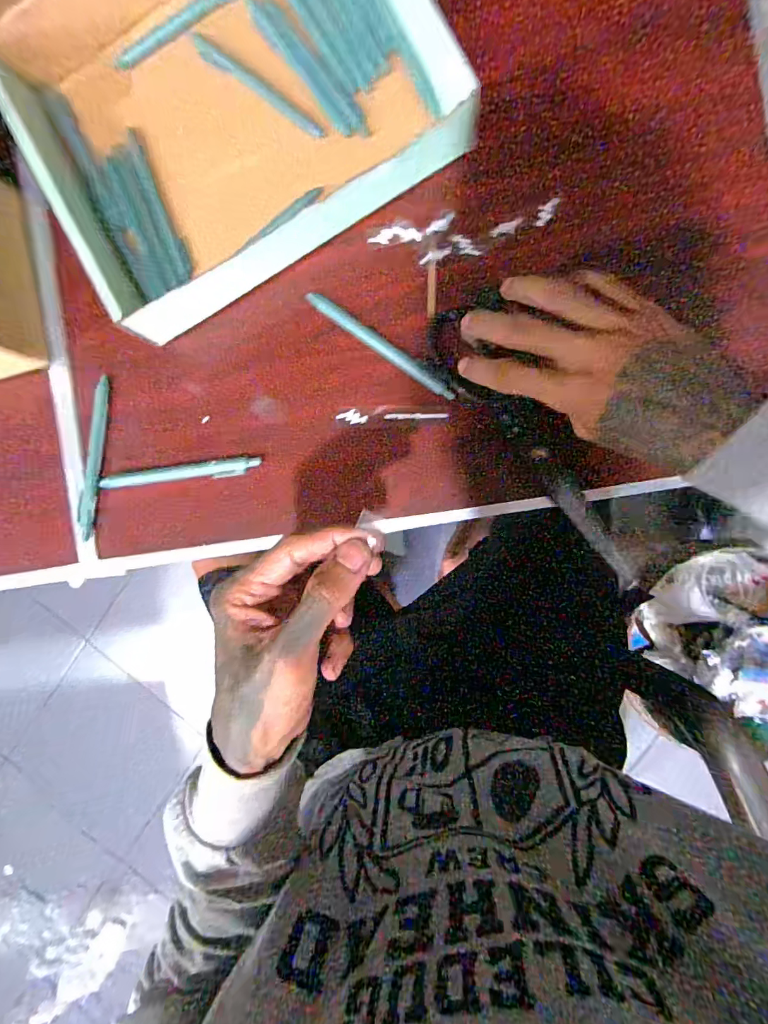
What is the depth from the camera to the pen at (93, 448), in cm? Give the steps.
Edges: (106, 375), (84, 542)
Actual span across the view ≈ 14.8 cm
Span in the image = √((106 − 84)² + (542 − 375)²) = 168 px
Focal length ≈ 450 px
Distance from the camera = focal length × actual span ÷ span in the image = 450 × 14.8 ÷ 168 = 39.6 cm
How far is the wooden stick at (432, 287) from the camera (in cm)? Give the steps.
Edges: (432, 262), (431, 319)
Actual span across the view ≈ 4.6 cm
Span in the image = √((432 − 431)² + (319 − 262)²) = 57 px
Distance from the camera = focal length × actual span ÷ span in the image = 450 × 4.6 ÷ 57 = 36.3 cm
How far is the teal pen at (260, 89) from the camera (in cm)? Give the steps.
Edges: (192, 38), (325, 135)
Actual span across the view ≈ 13.5 cm
Span in the image = √((325 − 192)² + (135 − 38)²) = 165 px
Distance from the camera = focal length × actual span ÷ span in the image = 450 × 13.5 ÷ 165 = 36.8 cm
